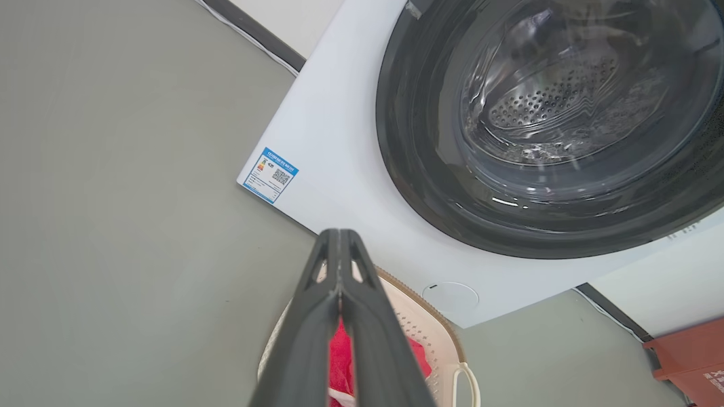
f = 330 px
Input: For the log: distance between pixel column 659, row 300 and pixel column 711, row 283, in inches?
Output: 7.3
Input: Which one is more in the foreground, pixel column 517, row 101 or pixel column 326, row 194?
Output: pixel column 517, row 101
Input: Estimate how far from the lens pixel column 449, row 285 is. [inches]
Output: 28.2
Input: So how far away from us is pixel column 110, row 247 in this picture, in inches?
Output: 19.0
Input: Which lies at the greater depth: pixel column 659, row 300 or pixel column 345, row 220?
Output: pixel column 659, row 300
